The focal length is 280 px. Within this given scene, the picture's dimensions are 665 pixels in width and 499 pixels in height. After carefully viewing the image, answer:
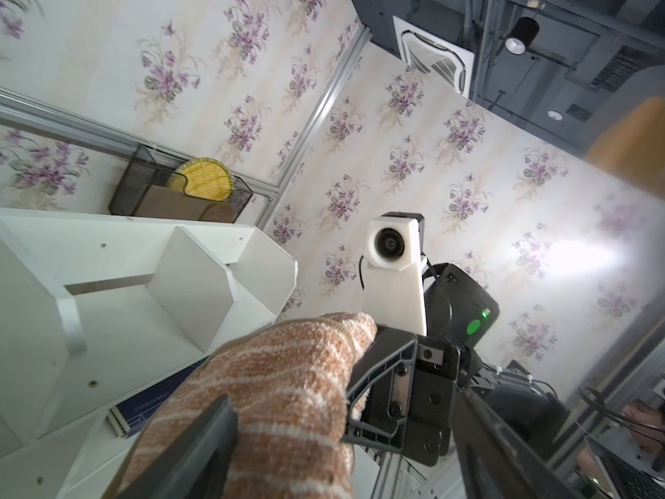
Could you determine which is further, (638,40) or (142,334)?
(638,40)

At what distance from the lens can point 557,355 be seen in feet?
2.345

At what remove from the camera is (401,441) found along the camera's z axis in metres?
0.161

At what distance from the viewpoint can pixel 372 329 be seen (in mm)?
171

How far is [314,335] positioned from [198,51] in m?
0.651

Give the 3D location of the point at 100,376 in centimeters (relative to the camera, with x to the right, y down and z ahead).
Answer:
(-23.6, 12.2, 30.2)

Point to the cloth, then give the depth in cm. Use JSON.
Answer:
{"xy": [282, 389], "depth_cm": 10.2}

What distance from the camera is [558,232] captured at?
718mm

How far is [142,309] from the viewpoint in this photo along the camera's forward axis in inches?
15.80

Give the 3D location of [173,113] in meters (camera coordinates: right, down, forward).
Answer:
(-0.327, -0.265, 0.596)

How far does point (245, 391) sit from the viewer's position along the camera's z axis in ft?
0.352

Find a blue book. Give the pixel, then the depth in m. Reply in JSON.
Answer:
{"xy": [143, 406], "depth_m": 0.380}

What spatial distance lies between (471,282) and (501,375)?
19.2 cm

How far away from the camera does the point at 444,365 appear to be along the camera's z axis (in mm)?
183

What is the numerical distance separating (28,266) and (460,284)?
0.341 m

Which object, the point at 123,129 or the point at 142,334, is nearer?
the point at 142,334

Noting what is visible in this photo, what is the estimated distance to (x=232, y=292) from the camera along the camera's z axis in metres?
0.366

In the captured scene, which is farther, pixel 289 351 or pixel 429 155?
pixel 429 155
